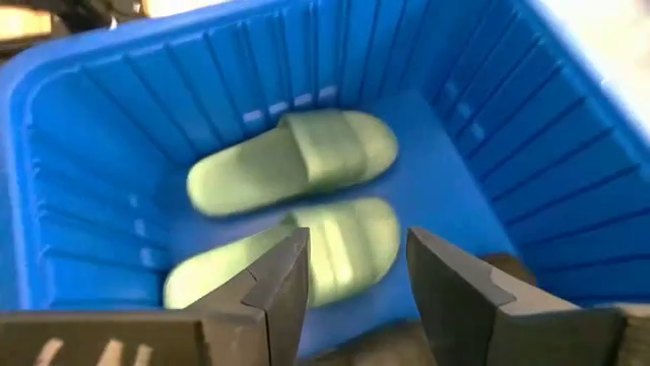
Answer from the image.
Which of the two, point (90, 227) or point (548, 177), is further from the camera?

Point (548, 177)

Depth to point (181, 176), please.

41.0 cm

Distance, point (136, 251) to point (90, 227)?

6.4 cm

